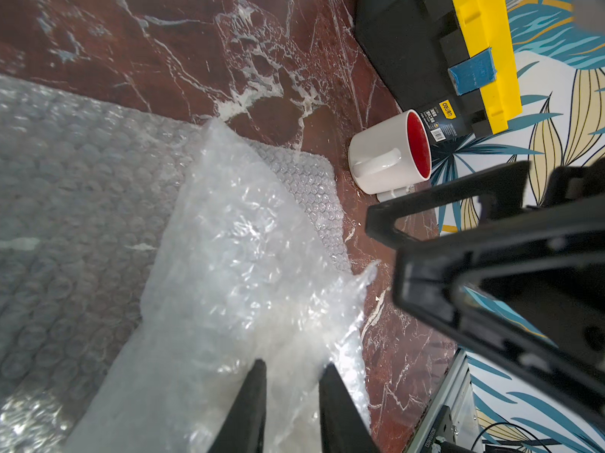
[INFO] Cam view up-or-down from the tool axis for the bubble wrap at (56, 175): Up
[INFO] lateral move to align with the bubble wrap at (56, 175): 11.9 cm left
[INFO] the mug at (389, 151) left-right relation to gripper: Right
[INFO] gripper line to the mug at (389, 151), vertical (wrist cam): 2.8 cm up
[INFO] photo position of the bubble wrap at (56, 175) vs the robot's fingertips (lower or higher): Higher
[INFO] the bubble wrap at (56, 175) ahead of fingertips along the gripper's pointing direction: 6.4 cm
